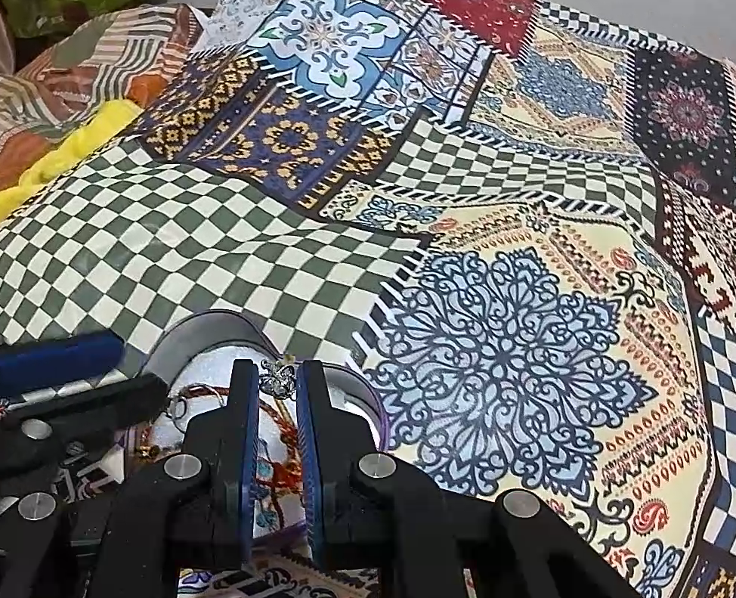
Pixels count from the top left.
1. Determine whether the spot at pixel (x=164, y=28) or the spot at pixel (x=632, y=150) is closer to the camera.
The spot at pixel (x=632, y=150) is closest.
2. depth of the spot at pixel (x=472, y=99)
Roughly 39.8 cm from the viewpoint.
3. What is the depth value of the spot at pixel (x=614, y=313)?
It's roughly 21.2 cm from the lens.
